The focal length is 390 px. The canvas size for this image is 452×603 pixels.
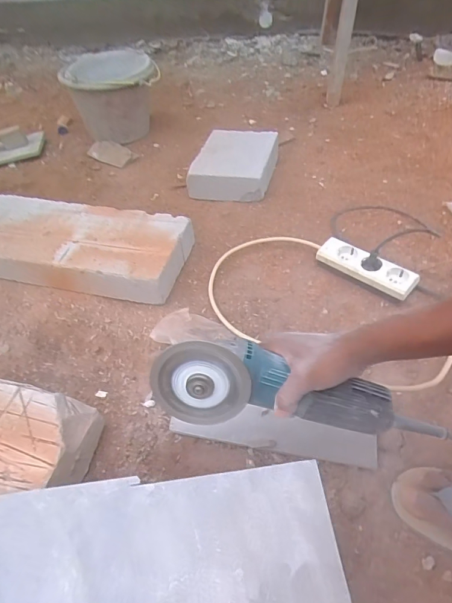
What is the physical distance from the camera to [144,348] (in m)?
0.73

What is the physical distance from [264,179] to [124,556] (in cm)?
82.9

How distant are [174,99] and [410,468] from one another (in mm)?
1503

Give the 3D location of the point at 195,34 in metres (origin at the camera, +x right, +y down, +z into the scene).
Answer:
(-0.152, -1.339, 1.973)

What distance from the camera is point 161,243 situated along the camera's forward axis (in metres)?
0.79

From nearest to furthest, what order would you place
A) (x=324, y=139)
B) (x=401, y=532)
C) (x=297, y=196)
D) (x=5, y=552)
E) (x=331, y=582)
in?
1. (x=331, y=582)
2. (x=5, y=552)
3. (x=401, y=532)
4. (x=297, y=196)
5. (x=324, y=139)

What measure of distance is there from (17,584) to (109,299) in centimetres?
49.4

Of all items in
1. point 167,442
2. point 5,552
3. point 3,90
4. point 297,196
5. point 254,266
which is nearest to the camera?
point 5,552

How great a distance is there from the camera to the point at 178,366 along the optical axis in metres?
0.41

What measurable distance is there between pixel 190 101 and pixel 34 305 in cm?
114.8

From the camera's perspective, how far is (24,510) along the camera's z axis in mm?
444

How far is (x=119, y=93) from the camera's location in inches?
45.26

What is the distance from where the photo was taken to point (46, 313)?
78.9 cm

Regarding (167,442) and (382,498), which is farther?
(167,442)

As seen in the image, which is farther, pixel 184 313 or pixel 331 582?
pixel 184 313

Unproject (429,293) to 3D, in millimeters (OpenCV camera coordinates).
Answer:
(386, -14, 748)

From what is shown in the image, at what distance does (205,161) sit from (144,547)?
888mm

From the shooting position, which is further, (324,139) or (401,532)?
(324,139)

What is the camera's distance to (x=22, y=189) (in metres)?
1.12

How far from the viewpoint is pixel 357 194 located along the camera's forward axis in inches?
39.43

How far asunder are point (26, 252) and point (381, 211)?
0.80 metres

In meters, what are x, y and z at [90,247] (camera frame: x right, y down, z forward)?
(-0.272, -0.108, 0.791)

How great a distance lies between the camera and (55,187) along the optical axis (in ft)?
3.65
